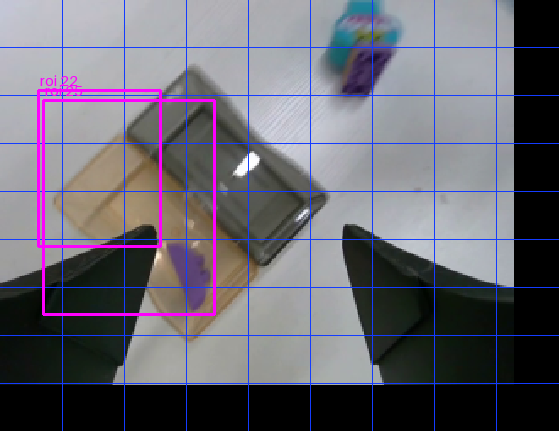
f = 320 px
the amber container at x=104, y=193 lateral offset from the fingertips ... left by 14cm
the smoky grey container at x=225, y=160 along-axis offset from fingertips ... 15cm
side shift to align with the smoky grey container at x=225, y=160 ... left by 3cm
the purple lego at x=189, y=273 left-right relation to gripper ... left
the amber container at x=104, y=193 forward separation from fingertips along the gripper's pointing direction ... 11cm
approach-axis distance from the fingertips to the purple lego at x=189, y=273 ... 4cm
